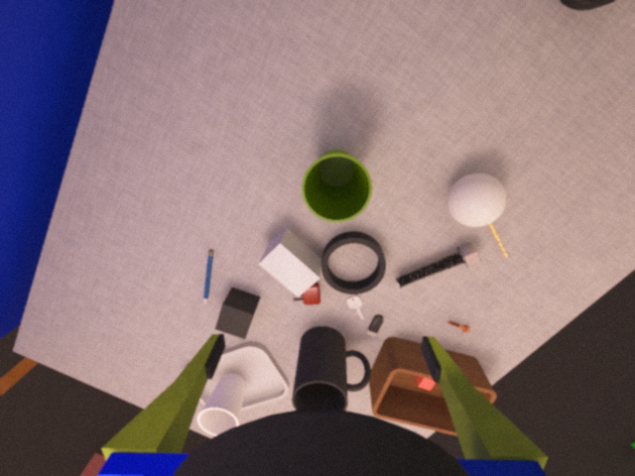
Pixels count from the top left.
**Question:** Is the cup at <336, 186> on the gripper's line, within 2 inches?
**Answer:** Yep

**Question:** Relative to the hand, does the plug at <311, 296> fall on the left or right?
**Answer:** Aligning the TCP with the plug at <311, 296> requires a shift to the left.

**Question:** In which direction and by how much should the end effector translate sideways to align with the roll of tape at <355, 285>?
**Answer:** The lateral offset of the roll of tape from the gripper fingertips is 2.0 inches right.

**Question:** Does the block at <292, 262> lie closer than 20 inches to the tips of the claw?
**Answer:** Yep

